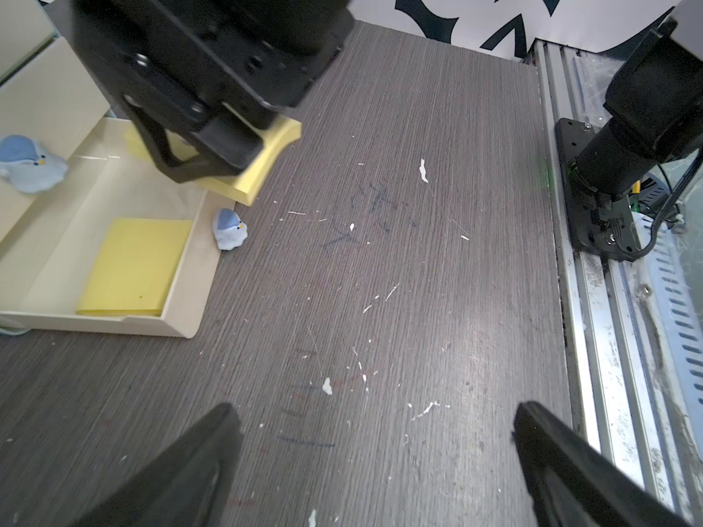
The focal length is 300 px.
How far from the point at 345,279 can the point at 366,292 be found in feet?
0.073

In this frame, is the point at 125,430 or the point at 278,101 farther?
the point at 125,430

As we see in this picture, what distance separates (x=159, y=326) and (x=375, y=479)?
0.172 m

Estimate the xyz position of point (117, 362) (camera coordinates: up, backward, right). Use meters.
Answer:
(-0.066, -0.226, -0.167)

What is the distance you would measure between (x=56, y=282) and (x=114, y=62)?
21.9cm

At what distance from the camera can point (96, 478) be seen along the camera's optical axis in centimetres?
19.5

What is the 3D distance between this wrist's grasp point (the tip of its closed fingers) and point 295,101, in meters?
0.122

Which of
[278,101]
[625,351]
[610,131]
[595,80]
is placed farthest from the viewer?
[595,80]

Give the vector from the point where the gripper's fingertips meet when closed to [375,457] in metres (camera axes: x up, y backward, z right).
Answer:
(-0.078, -0.110, 0.011)

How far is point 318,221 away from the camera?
294 millimetres

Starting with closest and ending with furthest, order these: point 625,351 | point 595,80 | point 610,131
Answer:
point 625,351
point 610,131
point 595,80

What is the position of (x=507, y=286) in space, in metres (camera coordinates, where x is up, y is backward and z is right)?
(-0.021, -0.274, 0.151)

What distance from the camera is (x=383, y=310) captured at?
0.255m

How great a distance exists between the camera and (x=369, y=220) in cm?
29.8

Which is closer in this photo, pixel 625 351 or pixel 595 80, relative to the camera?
pixel 625 351

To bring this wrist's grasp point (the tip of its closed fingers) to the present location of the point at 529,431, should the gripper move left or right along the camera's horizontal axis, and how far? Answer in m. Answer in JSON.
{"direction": "right", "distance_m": 0.049}

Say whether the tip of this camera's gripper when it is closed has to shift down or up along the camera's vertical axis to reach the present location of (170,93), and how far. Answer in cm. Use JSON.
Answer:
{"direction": "up", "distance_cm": 10.8}

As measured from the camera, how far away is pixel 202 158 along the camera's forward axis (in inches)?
5.49

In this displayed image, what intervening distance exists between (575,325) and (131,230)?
0.389 metres

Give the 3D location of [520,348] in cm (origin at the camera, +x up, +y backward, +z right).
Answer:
(-6.8, -24.8, 14.7)

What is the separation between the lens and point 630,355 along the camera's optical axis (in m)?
0.248

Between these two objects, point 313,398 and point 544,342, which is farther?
point 544,342

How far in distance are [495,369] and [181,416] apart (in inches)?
9.28

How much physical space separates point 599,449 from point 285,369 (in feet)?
0.800

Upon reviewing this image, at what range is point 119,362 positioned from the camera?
0.739 ft

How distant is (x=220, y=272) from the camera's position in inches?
10.35

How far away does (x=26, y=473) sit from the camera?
0.196m
